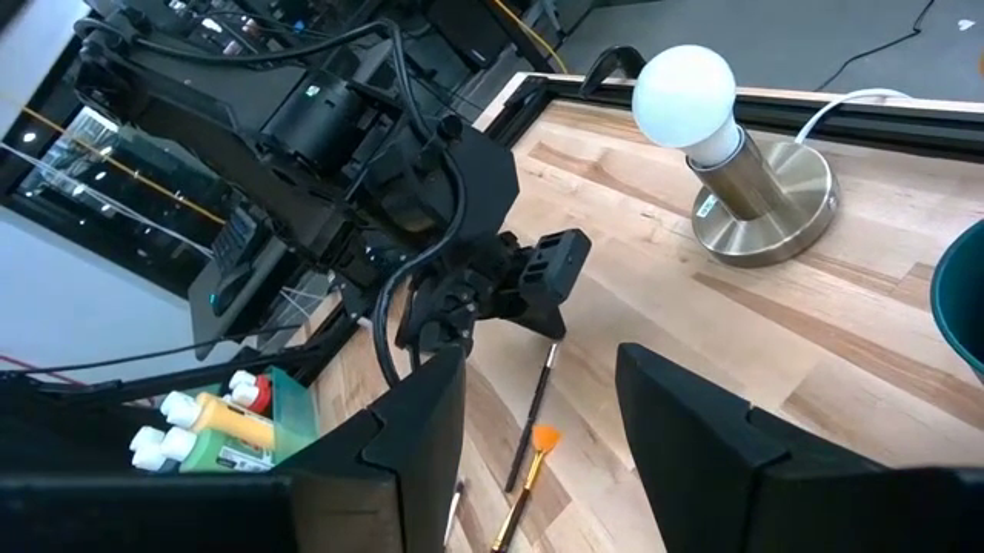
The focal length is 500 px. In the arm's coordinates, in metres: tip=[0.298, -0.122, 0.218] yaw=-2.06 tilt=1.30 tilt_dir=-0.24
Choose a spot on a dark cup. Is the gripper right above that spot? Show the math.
Dark cup: at (958, 277)
Going straight down, the gripper lands: below the image
Offset right in the image ≈ 0.094 m
Offset up in the image ≈ 0.064 m
Image right, in the arm's axes = (cos(yaw), sin(yaw)) = (cos(-2.06), sin(-2.06)) = (-0.470, -0.883)
Image up, in the arm's axes = (-sin(yaw), cos(yaw)) = (0.883, -0.470)
Move = offset right × image right + offset up × image up = 0.094 × (-0.470, -0.883) + 0.064 × (0.883, -0.470) = (0.012, -0.113) m
Target = tip + move = (0.298, -0.122) + (0.012, -0.113) = (0.310, -0.235) m
Distance to move = √(0.012² + (-0.113)²) = 0.114 m
Lined up (within 0.02 m)? 0.114 ≥ 0.02, so no
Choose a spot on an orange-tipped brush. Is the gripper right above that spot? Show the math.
Orange-tipped brush: at (545, 432)
Going straight down, the gripper lands: below the image
Offset right in the image ≈ -0.159 m
Offset up in the image ≈ 0.143 m
Image right, in the arm's axes = (cos(yaw), sin(yaw)) = (cos(-2.06), sin(-2.06)) = (-0.470, -0.883)
Image up, in the arm's axes = (-sin(yaw), cos(yaw)) = (0.883, -0.470)
Move = offset right × image right + offset up × image up = -0.159 × (-0.470, -0.883) + 0.143 × (0.883, -0.470) = (0.201, 0.073) m
Target = tip + move = (0.298, -0.122) + (0.201, 0.073) = (0.499, -0.049) m
Distance to move = √(0.201² + 0.073²) = 0.214 m
Lined up (within 0.02 m)? 0.214 ≥ 0.02, so no
